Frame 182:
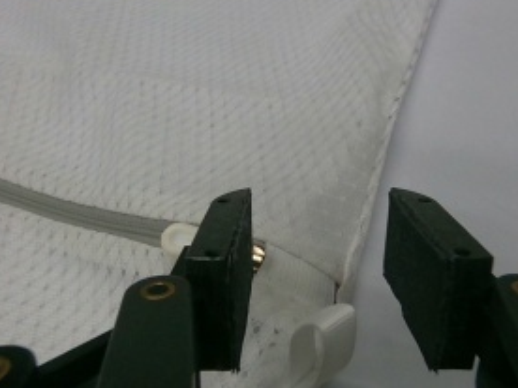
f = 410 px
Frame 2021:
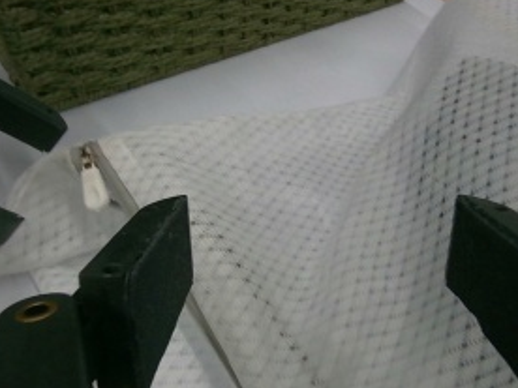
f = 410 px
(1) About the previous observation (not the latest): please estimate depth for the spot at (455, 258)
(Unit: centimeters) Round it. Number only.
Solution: 7
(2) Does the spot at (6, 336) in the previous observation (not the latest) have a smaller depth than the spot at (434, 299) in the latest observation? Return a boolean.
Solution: True
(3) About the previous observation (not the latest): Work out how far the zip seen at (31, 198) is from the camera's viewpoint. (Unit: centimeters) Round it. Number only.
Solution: 18
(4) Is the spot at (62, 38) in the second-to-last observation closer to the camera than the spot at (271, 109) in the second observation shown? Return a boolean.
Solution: True
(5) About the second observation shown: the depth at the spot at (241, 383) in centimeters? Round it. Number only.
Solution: 18
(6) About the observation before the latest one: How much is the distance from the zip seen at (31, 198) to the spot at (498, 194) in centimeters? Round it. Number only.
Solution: 19
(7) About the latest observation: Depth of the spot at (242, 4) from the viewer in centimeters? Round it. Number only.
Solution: 31
